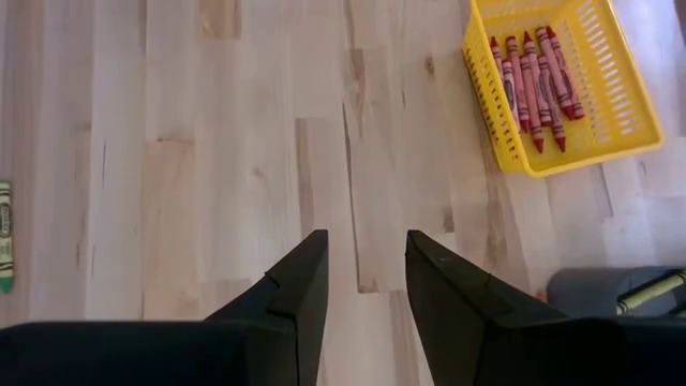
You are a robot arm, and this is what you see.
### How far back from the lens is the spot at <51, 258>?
approximately 28.2 centimetres

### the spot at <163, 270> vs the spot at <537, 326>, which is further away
the spot at <163, 270>

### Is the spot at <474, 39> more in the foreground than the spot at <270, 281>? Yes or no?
no

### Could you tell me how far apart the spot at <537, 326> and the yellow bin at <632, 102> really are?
approximately 31.3 centimetres

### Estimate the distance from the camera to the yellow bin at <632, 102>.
approximately 27.1 centimetres

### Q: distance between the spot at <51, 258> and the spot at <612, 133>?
approximately 47.9 centimetres

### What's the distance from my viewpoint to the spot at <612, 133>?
approximately 29.1 centimetres

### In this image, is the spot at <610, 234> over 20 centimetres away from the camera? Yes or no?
yes

